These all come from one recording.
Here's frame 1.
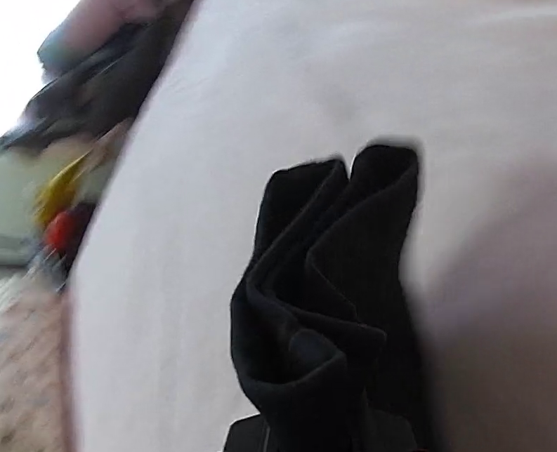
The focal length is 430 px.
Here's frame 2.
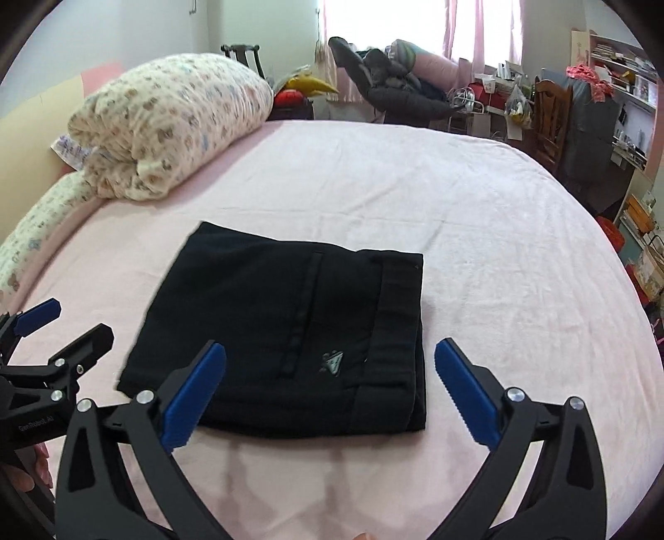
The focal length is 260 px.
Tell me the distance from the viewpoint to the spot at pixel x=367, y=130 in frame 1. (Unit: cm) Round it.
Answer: 27
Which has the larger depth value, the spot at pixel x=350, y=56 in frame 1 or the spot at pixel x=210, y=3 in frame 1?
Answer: spot at pixel x=210, y=3 in frame 1
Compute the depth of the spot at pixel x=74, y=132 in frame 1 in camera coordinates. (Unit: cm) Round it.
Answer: 145
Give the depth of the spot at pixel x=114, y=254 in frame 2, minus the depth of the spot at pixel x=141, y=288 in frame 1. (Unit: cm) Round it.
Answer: -22
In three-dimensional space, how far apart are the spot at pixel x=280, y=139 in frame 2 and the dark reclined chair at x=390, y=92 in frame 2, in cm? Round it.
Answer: 77
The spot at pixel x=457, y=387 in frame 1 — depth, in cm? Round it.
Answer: 16
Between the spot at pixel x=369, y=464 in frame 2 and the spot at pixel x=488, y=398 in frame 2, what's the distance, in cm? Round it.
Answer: 16
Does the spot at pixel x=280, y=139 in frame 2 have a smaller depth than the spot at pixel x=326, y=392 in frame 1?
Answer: No.
